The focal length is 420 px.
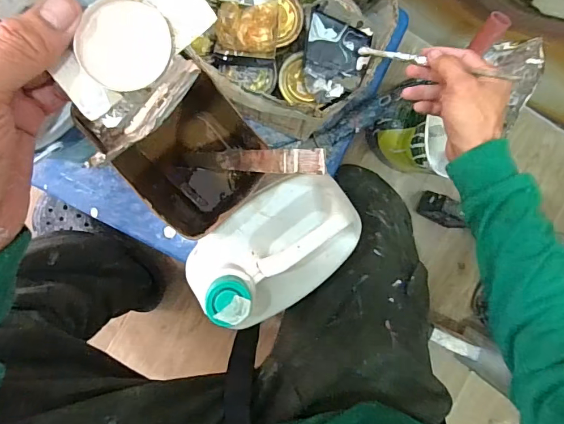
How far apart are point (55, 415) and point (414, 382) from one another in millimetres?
381

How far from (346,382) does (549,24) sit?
1.714 feet

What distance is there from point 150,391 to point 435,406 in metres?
0.329

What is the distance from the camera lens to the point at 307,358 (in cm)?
48.6

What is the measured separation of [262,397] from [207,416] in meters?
0.063

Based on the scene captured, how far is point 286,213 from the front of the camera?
401 mm

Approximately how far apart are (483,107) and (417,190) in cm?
39.0

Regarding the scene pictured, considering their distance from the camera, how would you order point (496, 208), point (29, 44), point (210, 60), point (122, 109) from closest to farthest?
point (29, 44) → point (122, 109) → point (496, 208) → point (210, 60)

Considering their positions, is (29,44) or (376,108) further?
(376,108)

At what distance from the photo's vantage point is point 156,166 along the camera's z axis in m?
0.560

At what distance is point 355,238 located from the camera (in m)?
0.413

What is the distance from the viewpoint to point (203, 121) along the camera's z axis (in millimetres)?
567

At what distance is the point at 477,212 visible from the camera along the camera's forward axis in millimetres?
403

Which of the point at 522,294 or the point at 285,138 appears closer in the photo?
the point at 522,294

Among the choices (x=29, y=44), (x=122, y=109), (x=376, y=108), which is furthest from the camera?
(x=376, y=108)

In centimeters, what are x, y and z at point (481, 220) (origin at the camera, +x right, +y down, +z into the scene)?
(18.4, 0.6, 39.8)

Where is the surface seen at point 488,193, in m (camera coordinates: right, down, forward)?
(0.186, -0.018, 0.386)

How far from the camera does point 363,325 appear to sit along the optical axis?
521 millimetres

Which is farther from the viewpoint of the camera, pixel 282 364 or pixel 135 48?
pixel 282 364

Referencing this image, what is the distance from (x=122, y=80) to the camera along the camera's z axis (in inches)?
7.01

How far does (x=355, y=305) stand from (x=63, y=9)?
0.453m

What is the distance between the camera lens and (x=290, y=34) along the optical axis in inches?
19.40

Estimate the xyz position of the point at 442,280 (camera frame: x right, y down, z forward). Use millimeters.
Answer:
(290, 120, 785)
